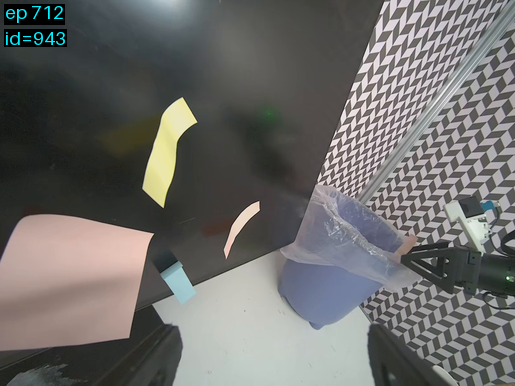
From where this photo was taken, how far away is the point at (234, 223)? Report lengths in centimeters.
26.4

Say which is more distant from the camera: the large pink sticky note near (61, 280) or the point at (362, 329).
point at (362, 329)

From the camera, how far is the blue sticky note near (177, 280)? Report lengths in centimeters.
22.4

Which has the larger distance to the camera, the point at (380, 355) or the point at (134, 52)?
point at (134, 52)

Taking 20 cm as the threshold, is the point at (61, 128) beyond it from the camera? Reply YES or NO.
NO

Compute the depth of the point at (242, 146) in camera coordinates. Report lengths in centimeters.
21.6

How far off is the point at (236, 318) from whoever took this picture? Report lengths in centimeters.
46.6

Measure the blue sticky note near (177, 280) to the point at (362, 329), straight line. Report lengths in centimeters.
64.9

